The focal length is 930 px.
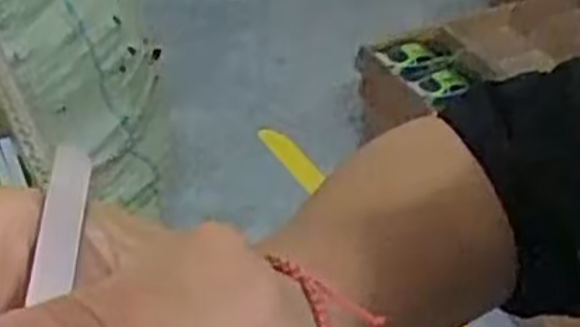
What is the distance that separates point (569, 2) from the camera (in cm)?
163.6

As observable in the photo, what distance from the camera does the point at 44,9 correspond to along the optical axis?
107.5 cm

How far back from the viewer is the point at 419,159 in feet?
1.125

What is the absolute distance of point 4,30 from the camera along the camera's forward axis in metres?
1.046

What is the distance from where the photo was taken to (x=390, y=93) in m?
1.433

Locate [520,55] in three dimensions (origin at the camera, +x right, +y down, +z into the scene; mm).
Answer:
(369, -174, 1580)

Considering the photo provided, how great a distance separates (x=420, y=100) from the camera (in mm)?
1428

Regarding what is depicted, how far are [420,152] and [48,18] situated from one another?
82.8 centimetres

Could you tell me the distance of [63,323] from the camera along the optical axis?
13.5 cm

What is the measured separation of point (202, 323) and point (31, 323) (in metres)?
0.029

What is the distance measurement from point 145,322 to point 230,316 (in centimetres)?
1.6

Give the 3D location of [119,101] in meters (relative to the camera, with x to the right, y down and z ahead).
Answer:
(-0.232, -0.084, 1.259)

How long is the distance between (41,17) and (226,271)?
3.224 ft

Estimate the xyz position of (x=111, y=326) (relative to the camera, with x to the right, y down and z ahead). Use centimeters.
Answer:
(-2.7, 2.5, 13.8)

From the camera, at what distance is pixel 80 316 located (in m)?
0.137

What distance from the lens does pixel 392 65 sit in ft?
4.751
